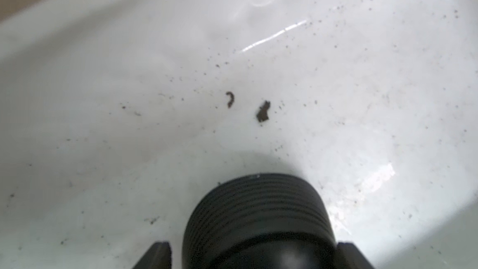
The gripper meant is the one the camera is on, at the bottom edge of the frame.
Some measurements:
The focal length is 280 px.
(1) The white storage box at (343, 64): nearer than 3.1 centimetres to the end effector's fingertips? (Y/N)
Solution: N.
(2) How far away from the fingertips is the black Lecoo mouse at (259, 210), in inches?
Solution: 0.7 inches.
